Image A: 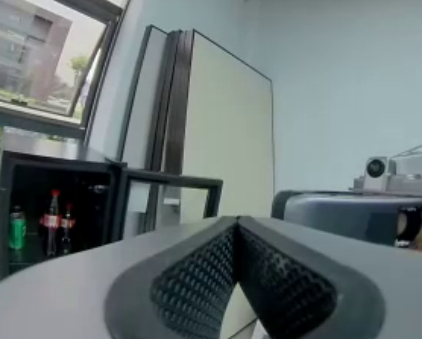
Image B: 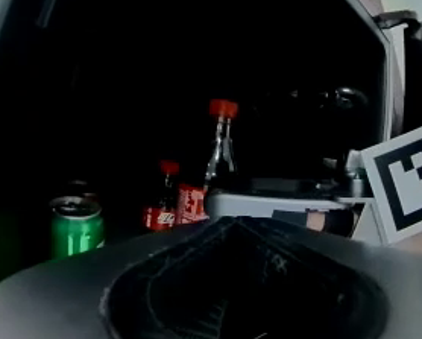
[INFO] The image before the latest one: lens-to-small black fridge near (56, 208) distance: 78.2 cm.
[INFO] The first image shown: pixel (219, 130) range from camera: 125.4 cm.
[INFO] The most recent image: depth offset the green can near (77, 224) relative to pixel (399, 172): 9.6 cm.
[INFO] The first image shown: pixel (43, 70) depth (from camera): 123.8 cm.
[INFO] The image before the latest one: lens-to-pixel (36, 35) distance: 111.6 cm.
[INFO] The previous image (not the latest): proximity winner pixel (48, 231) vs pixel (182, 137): Pixel (48, 231).
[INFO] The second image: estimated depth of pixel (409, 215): 10.3 cm.
